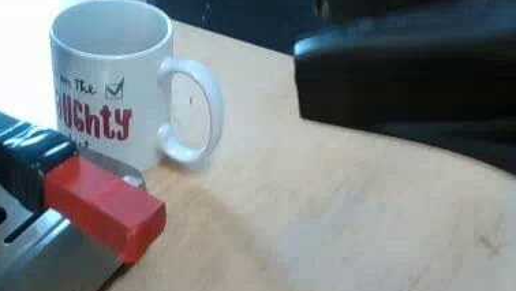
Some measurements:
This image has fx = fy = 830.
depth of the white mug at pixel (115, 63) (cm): 51
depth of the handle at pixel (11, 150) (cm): 32
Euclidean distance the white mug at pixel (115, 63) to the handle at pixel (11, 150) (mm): 207
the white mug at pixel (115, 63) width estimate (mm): 106
